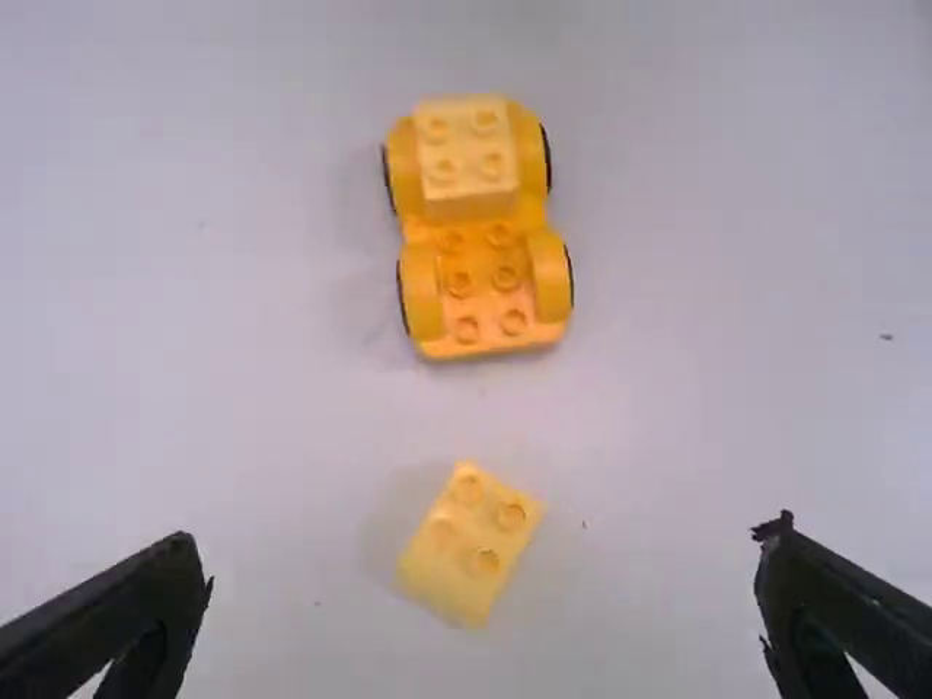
Q: If the picture were flipped upside down, would the paler brick at pixel x=466, y=153 be below the loose brick at pixel x=469, y=545?
A: Yes
Q: In OpenGL-style texture coordinates with v = 0 at the bottom of the image, which has the smaller v, the paler brick at pixel x=466, y=153 or the loose brick at pixel x=469, y=545?
A: The loose brick
